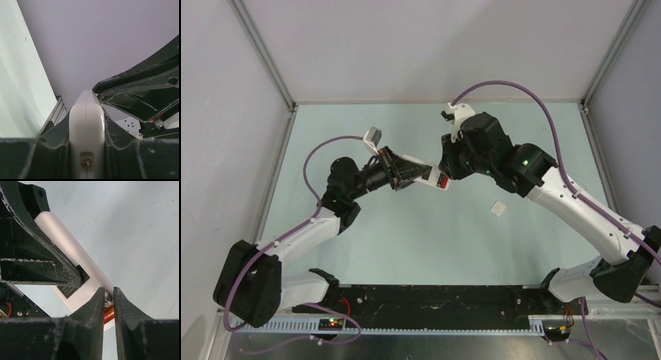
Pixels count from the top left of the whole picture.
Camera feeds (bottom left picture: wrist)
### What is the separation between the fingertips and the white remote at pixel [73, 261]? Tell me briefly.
Close to 1.7 in.

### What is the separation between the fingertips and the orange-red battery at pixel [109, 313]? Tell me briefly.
Close to 1.0 in.

